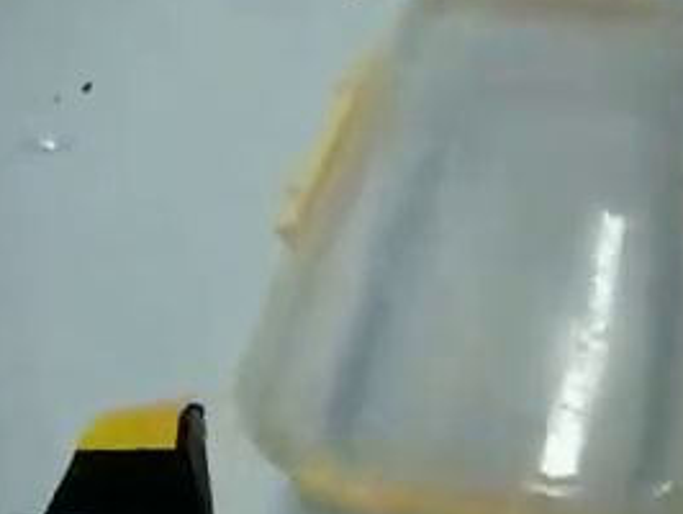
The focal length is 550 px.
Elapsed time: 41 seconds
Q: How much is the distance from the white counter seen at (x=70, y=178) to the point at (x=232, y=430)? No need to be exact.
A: about 20 centimeters
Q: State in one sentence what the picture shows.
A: It is a slightly blurry close view of a clear plastic container on a pale surface, with part of a gripper at the edge.
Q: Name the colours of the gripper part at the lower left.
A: Black and yellow
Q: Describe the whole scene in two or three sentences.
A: A see-through plastic container with yellowish clips or trim along its edges rests on a pale, plain surface. A bright streak of light reflects off the container, and a few small dark specks lie on the surface to the upper left. A black and yellow gripper tip pokes in at the lower left.
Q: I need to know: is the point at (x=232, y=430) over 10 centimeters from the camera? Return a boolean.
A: true
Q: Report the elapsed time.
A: 41 seconds
